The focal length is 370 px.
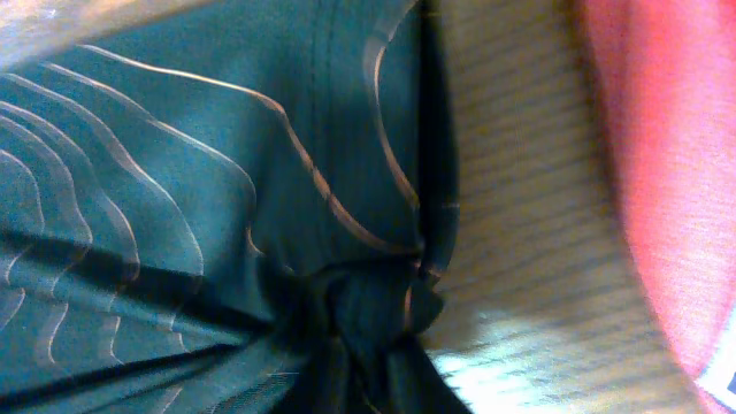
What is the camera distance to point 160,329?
10.5 cm

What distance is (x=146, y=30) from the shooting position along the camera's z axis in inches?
3.63

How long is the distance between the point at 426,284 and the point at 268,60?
0.07 metres

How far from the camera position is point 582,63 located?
8.2cm

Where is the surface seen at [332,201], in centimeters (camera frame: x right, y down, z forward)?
(-0.8, -0.1, 9.3)

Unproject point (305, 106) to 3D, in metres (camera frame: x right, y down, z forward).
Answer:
(-0.014, -0.024, 0.091)

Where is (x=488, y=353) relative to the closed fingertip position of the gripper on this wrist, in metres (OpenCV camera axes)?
(0.032, 0.003, 0.000)

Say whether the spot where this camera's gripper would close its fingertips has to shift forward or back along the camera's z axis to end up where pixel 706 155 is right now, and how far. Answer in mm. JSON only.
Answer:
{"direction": "back", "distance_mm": 23}

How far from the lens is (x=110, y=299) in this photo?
0.350ft

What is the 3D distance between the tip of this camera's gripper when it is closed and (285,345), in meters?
0.02

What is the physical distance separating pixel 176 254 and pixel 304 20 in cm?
7.0

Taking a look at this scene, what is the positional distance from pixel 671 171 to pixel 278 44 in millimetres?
89

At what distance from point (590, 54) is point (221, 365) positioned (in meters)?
0.12

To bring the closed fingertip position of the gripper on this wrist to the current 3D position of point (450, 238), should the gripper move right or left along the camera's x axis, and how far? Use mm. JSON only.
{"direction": "right", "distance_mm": 21}

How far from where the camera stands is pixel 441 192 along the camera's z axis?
0.295ft

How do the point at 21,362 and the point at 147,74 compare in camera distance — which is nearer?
the point at 147,74

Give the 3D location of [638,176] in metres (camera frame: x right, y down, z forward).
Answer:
(0.057, -0.006, 0.077)

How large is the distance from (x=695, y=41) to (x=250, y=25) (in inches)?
3.61

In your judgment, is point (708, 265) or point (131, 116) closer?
point (708, 265)

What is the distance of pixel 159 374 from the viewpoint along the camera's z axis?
10.9 centimetres

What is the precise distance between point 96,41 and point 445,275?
0.352 feet

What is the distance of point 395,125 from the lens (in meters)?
0.09

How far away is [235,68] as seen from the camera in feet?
0.30

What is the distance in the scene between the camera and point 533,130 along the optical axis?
86mm
